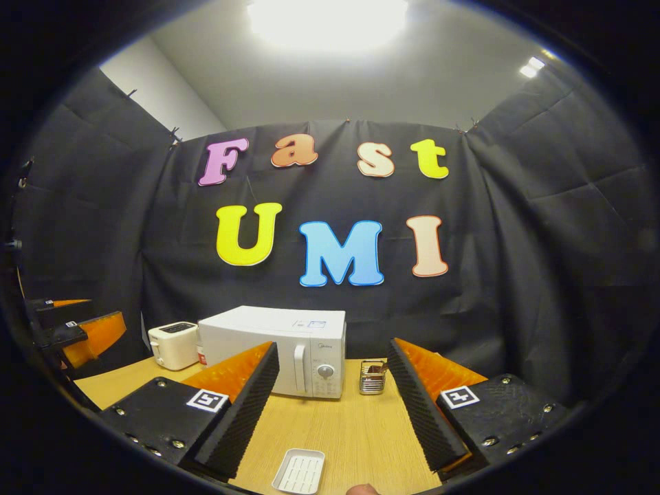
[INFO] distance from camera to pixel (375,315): 33.6 inches
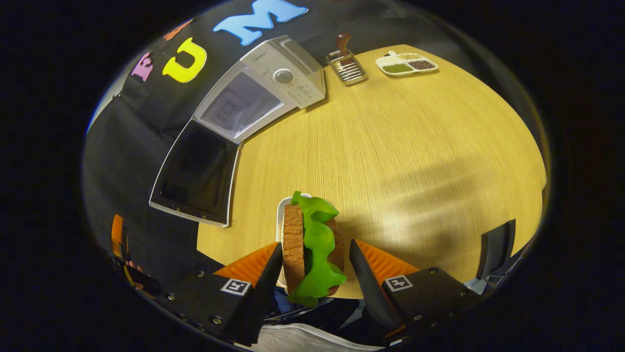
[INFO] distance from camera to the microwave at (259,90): 13.4 inches
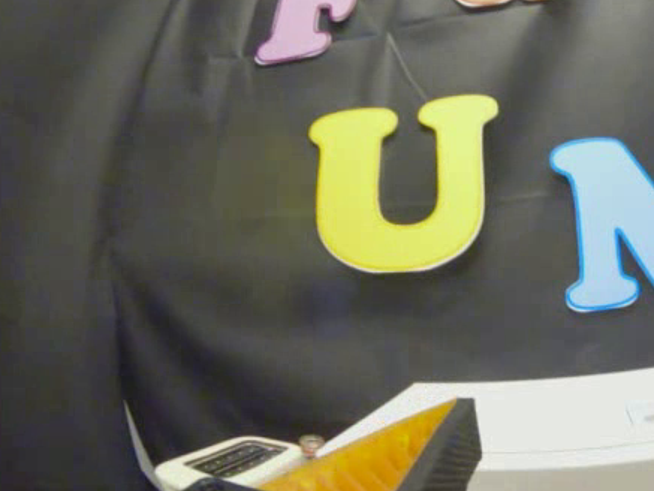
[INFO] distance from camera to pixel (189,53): 43.3 inches
